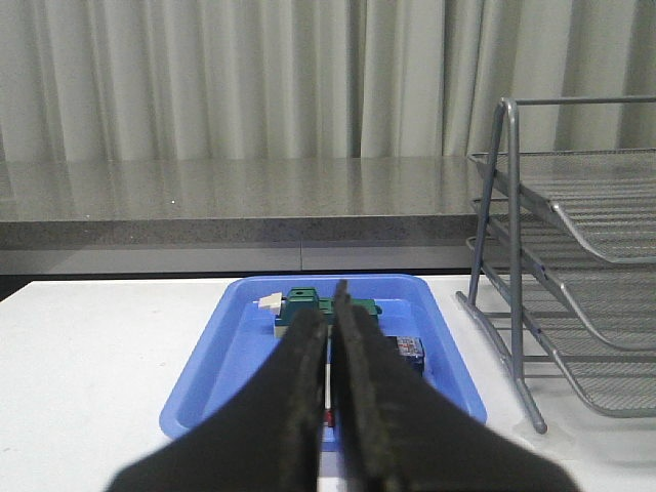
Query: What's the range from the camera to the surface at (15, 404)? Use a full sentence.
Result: The camera sees the surface at (15, 404) at a depth of 47.6 cm.
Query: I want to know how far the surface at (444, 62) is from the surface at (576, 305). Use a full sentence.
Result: In the real scene, the surface at (444, 62) and the surface at (576, 305) are separated by 98.3 cm, point to point.
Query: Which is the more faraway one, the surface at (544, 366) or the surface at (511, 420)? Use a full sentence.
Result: Between the surface at (544, 366) and the surface at (511, 420), the more distant from the lens is the surface at (544, 366).
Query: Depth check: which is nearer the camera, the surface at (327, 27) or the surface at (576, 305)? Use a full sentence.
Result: Comparing the surface at (327, 27) with the surface at (576, 305), the nearer to the camera is the surface at (576, 305).
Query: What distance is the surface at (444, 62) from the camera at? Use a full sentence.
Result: Relative to the camera, the surface at (444, 62) sits at a depth of 123.3 cm.
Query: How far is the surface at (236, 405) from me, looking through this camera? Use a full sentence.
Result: Measured from the camera, the surface at (236, 405) is 7.6 cm away.
